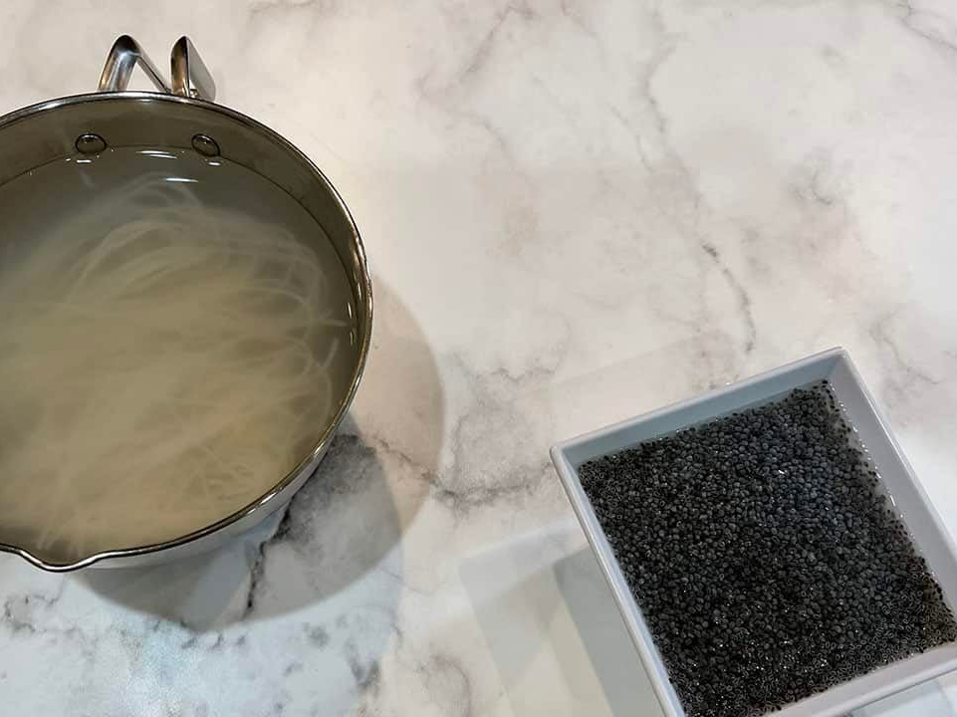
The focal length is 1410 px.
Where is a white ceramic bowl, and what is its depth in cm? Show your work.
Position in the image: (901, 499)
Edge pixels: (629, 420), (930, 678)
Apparent size = √((930 − 629)² + (678 − 420)²) = 396 px
Physical size ≈ 12.7 cm
Depth = focal length × physical size / apparent size = 1410 × 12.7 / 396 = 45.2 cm
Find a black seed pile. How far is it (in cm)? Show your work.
Position in the image: (766, 559)
Edge pixels: (622, 451), (905, 655)
Apparent size = √((905 − 622)² + (655 − 451)²) = 349 px
Physical size ≈ 11.5 cm
Depth = focal length × physical size / apparent size = 1410 × 11.5 / 349 = 46.5 cm
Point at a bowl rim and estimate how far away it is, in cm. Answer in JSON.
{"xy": [4, 123], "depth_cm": 44.8}
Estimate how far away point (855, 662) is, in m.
0.450
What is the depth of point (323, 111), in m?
0.555
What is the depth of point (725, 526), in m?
0.469
